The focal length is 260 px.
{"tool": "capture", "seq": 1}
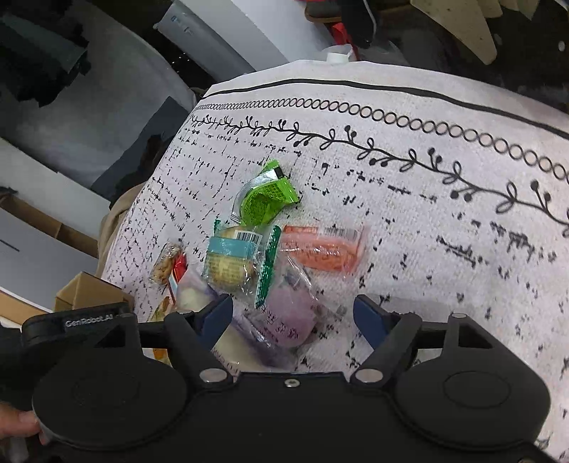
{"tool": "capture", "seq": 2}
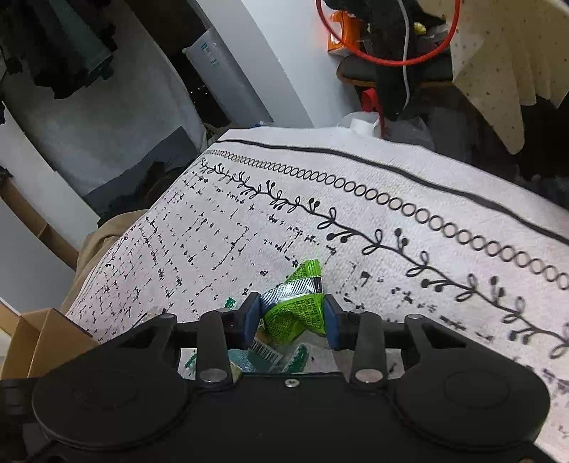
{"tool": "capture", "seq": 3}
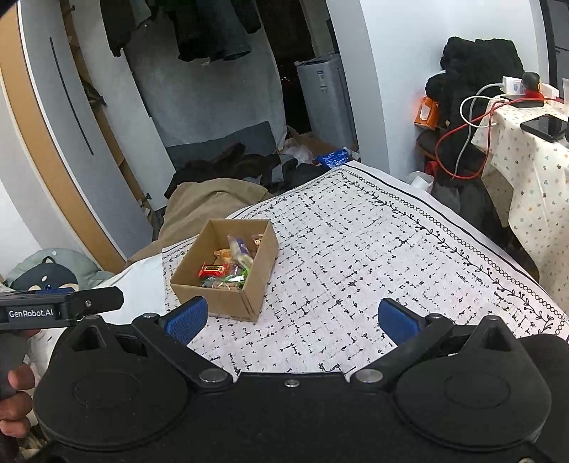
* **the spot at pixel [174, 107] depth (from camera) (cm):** 172.6
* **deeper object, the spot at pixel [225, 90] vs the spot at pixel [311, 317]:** spot at pixel [225, 90]
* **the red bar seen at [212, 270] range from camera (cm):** 52.7
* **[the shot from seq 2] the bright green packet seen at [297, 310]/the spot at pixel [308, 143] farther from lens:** spot at pixel [308, 143]
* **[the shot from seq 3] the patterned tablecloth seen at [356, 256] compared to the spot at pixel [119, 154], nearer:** patterned tablecloth seen at [356, 256]
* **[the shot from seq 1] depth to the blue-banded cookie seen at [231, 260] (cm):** 19.0
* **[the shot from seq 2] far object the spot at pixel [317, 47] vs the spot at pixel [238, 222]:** spot at pixel [317, 47]
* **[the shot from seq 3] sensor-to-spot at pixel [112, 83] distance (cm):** 134.2
